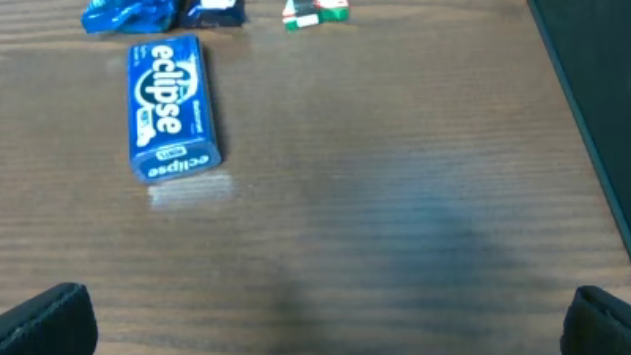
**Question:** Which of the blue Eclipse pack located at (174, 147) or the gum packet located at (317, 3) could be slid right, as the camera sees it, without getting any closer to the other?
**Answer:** the gum packet

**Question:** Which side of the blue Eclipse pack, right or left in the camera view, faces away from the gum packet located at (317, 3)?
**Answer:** left

